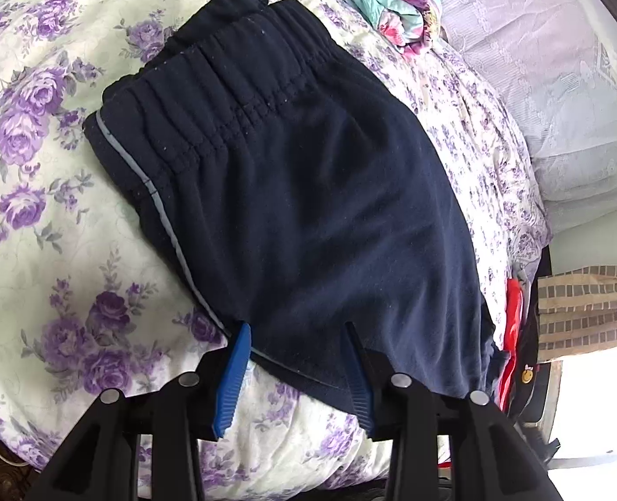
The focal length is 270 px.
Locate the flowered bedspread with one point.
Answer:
[35,238]

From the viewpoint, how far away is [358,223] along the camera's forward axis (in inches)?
5.29

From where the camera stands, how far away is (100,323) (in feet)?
0.25

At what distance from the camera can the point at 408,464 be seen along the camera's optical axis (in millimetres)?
43

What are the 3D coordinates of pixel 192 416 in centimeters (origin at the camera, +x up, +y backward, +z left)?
(-4.5, -5.9, 3.1)

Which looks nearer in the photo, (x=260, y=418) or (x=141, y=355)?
(x=141, y=355)

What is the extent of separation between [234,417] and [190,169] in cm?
10.9

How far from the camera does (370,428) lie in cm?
6.3

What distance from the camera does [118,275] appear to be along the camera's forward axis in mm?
84

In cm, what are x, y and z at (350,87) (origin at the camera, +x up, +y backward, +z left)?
(8.6, -12.2, -2.3)

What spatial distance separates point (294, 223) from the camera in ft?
0.40

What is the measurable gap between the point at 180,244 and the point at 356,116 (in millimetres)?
104

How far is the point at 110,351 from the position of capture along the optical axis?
76mm

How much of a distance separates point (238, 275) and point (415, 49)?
0.45 metres

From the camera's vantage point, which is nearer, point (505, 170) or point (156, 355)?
point (156, 355)

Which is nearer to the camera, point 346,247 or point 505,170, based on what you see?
point 346,247

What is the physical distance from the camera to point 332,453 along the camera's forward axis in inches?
5.58

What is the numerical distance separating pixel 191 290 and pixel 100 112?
3.26 inches
